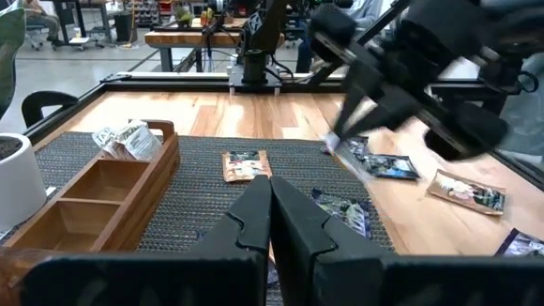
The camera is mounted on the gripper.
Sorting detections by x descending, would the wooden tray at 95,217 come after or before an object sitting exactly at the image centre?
After.

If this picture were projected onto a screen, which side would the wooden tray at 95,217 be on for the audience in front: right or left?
Left.

